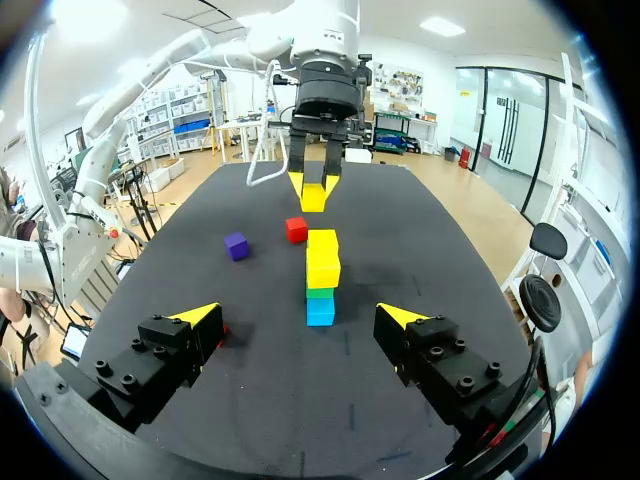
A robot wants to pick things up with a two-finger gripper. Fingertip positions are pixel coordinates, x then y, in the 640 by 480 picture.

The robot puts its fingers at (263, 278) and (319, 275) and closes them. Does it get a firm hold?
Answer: No

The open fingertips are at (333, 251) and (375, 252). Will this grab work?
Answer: No

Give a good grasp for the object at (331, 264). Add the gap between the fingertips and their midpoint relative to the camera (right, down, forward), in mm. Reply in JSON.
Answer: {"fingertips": [[297, 268], [345, 268]], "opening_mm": 53, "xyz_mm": [17, 39, 231]}

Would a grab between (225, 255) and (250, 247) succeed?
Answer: Yes

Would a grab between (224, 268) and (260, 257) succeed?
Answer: No

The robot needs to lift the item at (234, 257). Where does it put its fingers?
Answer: [[222, 256], [251, 244]]

